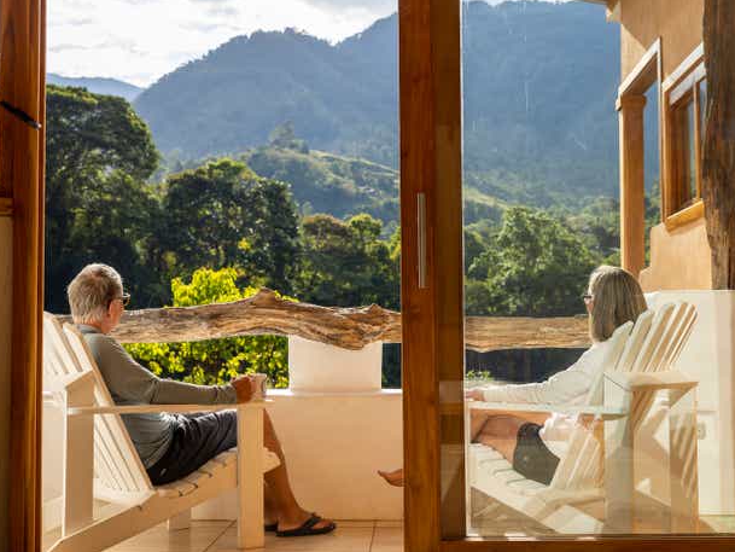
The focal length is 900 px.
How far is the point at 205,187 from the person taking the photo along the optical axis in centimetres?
1739

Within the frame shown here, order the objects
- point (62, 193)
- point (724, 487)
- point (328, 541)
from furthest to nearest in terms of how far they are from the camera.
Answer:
point (62, 193) > point (328, 541) > point (724, 487)

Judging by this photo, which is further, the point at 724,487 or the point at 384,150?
the point at 384,150

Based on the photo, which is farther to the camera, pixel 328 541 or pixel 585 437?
pixel 328 541

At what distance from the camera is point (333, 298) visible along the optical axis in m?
16.8

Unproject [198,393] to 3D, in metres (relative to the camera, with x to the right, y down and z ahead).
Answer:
(-0.66, 0.46, 3.52)

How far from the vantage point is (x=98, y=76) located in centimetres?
1736

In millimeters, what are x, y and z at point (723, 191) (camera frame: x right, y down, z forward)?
(1111, -264, 2802)

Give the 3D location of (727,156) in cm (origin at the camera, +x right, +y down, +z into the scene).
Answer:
(112, -37, 280)

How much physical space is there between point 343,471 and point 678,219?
210 centimetres

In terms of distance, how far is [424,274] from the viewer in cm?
276

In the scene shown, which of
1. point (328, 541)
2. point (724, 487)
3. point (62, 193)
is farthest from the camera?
point (62, 193)

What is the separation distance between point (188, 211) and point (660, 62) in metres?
14.9

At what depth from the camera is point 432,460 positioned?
9.00 feet

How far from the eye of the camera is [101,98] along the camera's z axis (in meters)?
17.2

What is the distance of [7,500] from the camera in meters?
2.83

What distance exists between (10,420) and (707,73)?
7.99 ft

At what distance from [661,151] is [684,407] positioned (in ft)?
2.61

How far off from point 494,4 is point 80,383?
1.95 meters

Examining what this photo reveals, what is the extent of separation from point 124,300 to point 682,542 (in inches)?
94.3

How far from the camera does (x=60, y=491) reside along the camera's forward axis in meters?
3.80

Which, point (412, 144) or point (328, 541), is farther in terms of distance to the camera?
point (328, 541)

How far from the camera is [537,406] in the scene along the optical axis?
2.78 metres
